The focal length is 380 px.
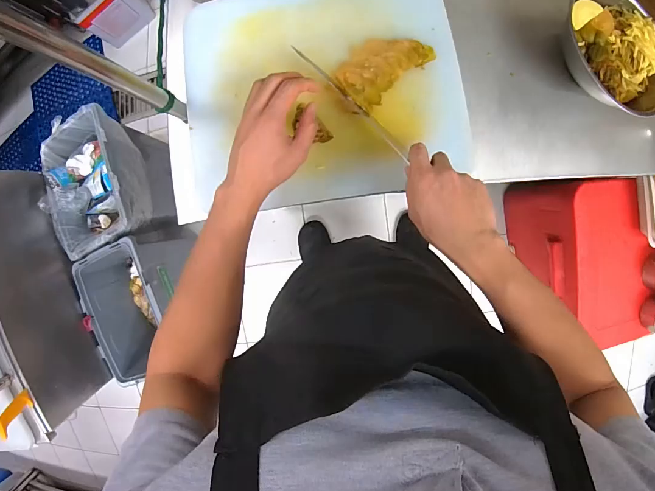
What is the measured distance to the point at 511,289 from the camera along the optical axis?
33.6cm

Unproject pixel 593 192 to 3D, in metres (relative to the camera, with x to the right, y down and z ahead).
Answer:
(0.667, -0.145, 0.768)

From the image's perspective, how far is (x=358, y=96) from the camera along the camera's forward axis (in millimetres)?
474

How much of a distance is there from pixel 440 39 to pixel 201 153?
37.7 centimetres

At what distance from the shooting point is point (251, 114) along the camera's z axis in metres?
0.372

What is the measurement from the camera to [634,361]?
53.84 inches

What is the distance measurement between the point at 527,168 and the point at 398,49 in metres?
0.259

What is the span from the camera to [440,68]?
0.467 metres

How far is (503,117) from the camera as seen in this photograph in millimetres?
496

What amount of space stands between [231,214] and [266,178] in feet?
0.170

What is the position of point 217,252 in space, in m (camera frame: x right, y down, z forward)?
(-0.112, 0.007, 0.371)

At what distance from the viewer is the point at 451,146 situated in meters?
0.481

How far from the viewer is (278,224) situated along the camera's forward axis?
134.8cm

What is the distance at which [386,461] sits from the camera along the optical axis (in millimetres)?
175

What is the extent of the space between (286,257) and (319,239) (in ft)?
0.454

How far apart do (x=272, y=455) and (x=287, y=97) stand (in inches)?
12.61

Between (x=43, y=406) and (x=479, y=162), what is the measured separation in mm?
1005

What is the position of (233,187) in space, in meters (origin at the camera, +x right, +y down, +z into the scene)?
(-0.099, -0.062, 0.384)
